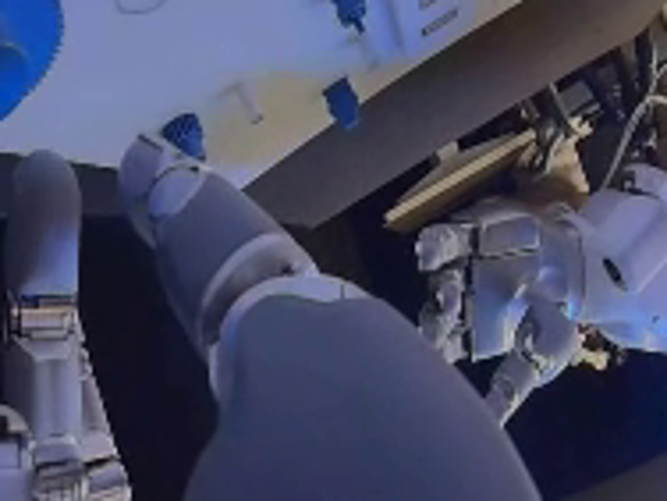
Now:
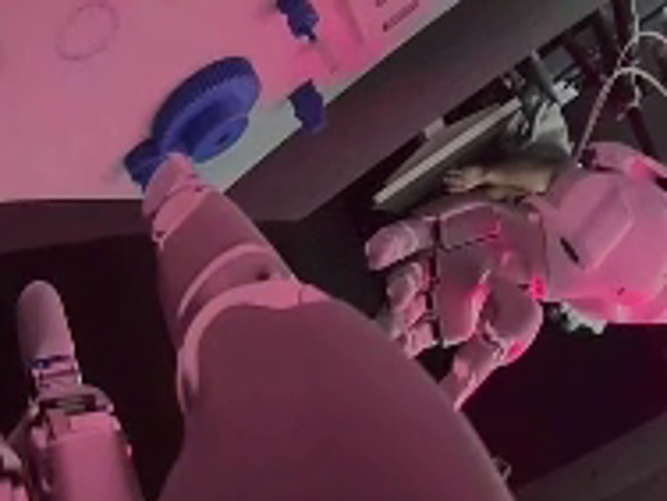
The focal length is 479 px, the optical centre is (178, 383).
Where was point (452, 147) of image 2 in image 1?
[465, 172]
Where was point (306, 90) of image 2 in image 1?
[341, 87]
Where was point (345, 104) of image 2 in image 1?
[377, 107]
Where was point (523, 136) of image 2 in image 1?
[536, 168]
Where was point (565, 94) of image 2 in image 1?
[581, 129]
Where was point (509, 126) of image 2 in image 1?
[522, 156]
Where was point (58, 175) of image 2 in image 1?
[95, 138]
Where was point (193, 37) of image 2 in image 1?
[245, 12]
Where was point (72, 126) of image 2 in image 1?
[117, 86]
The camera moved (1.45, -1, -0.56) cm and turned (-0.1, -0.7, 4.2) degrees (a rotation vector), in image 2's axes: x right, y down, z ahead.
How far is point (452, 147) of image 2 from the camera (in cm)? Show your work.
Match in image 1: (465, 172)
Lens distortion: too large to triangulate
Estimated depth ≈ 144.5 cm
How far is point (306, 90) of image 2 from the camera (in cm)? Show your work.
Match in image 1: (341, 87)
Lens distortion: too large to triangulate
Estimated depth ≈ 27.8 cm
